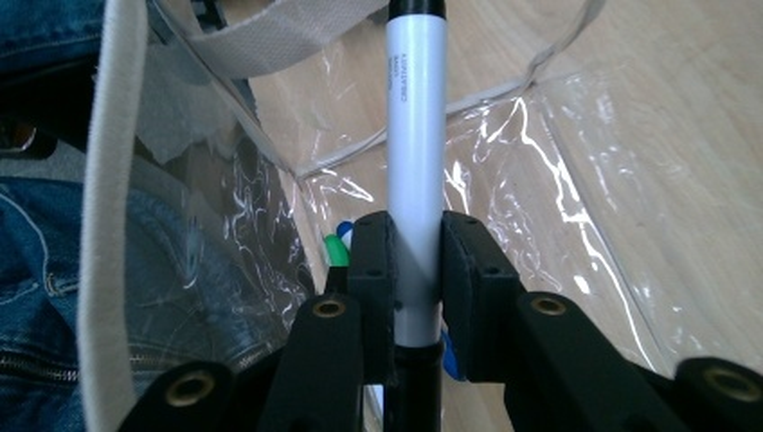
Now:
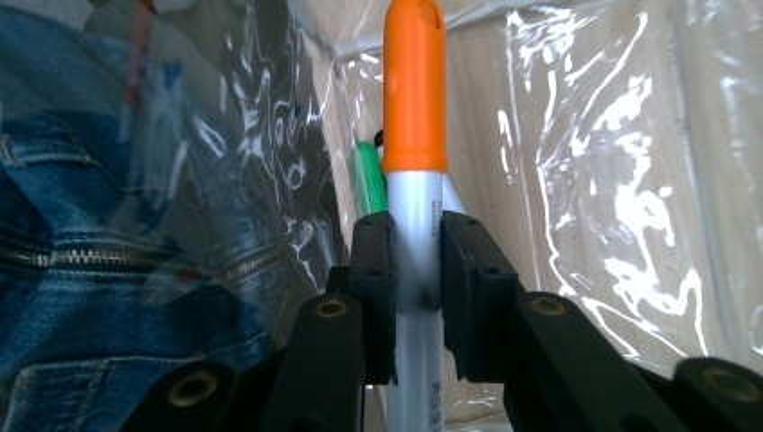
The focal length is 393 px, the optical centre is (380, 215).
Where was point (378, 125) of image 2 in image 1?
[339, 220]
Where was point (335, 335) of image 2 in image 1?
on the gripper
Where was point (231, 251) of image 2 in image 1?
[230, 350]
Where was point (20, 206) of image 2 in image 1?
[59, 327]
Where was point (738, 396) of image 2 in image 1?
on the gripper
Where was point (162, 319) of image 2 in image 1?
hidden
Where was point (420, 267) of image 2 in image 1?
moved
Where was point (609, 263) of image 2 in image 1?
hidden
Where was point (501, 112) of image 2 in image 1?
hidden
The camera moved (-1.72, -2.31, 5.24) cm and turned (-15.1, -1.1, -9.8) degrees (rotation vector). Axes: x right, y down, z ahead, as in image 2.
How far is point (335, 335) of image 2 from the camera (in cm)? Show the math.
Match in image 1: it moves with the camera, so can't triangulate
Depth: about 6.6 cm
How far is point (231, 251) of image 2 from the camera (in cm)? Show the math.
Match in image 1: (230, 350)
Lens distortion: small
Without the rotation = (230, 350) rotated by (15.1, 1.1, 9.8) degrees = (234, 216)
Disparity in y = 216 - 251 = -35 px
Pixels from centre = 216 - 215 = 1 px
Depth = (focal length * move down - pixels from centre * move ahead) / disparity = (393 * (-2.31) - 1 * 5.24) / (-35) = (-907.83 - 5.24) / (-35) = -913.07 / (-35) = 26.1 cm
